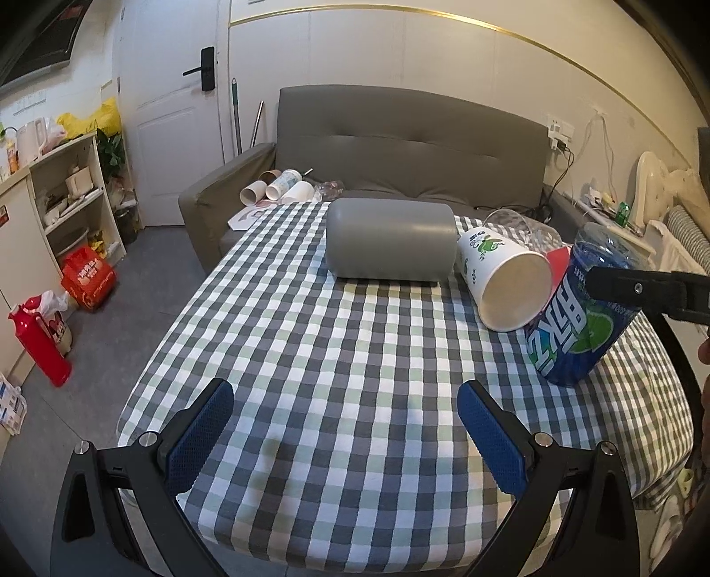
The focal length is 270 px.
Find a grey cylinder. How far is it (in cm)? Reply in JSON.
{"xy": [373, 237], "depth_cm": 19.9}
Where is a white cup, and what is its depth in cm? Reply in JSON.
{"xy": [301, 191], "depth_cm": 87.2}
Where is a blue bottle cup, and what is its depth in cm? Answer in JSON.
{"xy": [575, 329], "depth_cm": 12.8}
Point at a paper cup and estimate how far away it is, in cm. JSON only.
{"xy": [509, 279], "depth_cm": 17.8}
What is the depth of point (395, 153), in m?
0.929
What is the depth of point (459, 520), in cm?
9.6
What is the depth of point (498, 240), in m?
0.191
